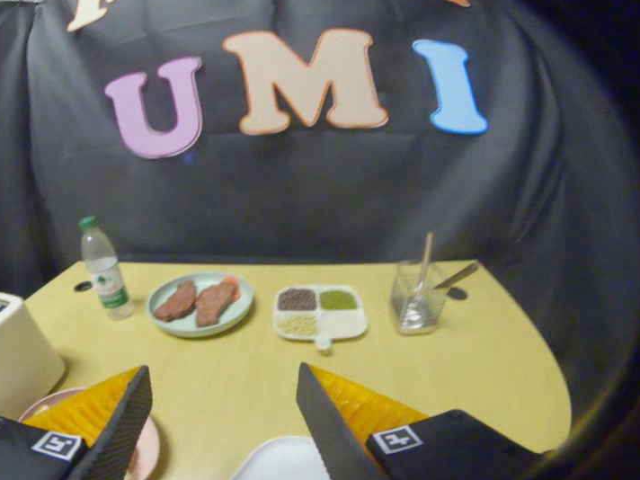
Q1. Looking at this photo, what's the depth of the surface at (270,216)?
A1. roughly 741 millimeters

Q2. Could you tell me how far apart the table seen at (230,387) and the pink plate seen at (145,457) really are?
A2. roughly 170 millimeters

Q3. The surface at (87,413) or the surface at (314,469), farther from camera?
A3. the surface at (314,469)

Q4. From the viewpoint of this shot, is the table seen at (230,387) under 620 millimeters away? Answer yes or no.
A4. yes

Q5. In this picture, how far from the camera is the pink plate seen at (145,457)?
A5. roughly 199 millimeters

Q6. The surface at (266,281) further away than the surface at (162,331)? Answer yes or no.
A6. yes

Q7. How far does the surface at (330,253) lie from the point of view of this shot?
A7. roughly 786 millimeters

